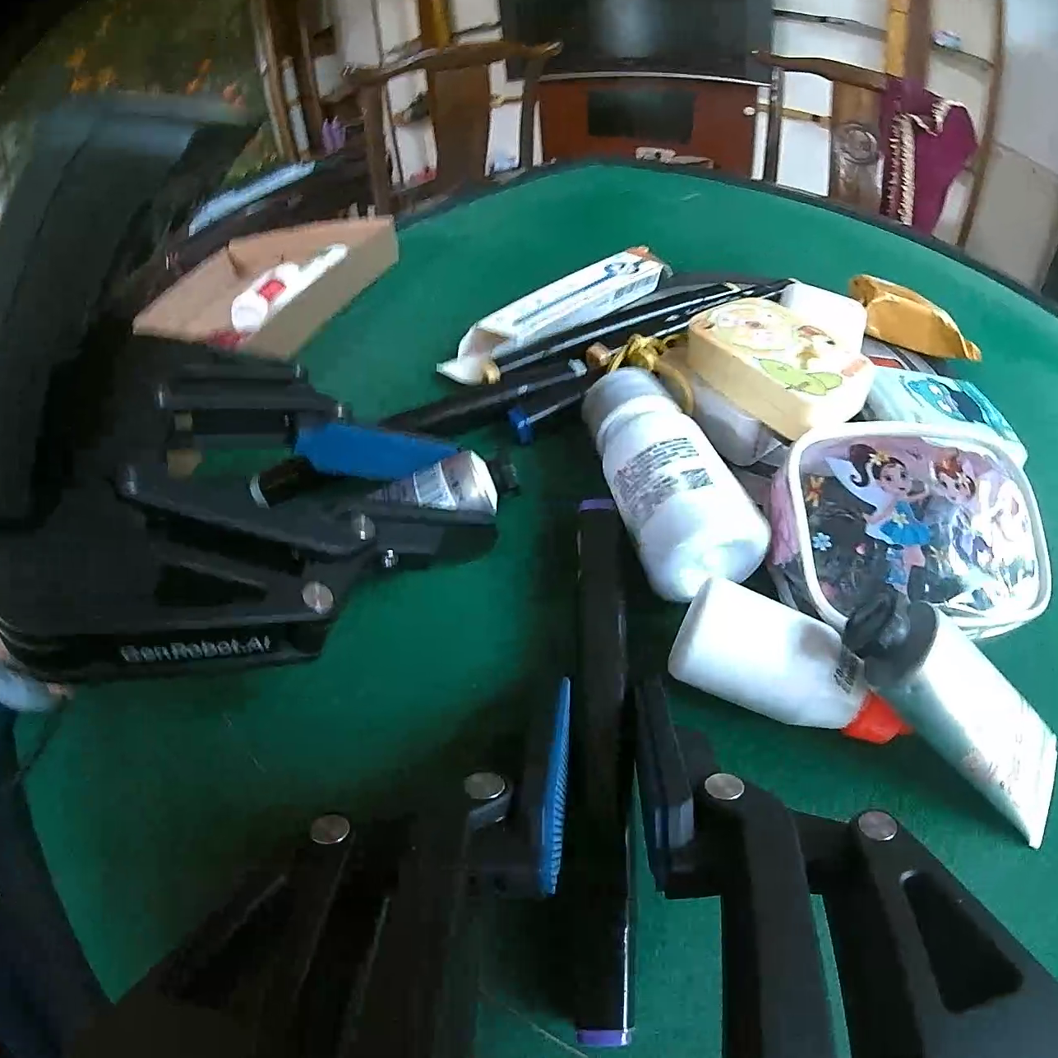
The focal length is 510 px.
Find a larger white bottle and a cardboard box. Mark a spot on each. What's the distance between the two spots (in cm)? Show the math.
Larger white bottle: at (694, 525), depth ≈ 11.9 cm
Cardboard box: at (191, 310), depth ≈ 30.2 cm
Difference in the image plane ≈ 43.4 cm
Depth difference = 30.2 - 11.9 = 18.3 cm
Total distance = sqrt(difference in the image plane^2 + depth difference^2) = sqrt(43.4^2 + 18.3^2) = 47.1 cm
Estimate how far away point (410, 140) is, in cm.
203.3
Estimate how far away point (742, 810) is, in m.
0.069
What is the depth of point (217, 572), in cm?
8.2
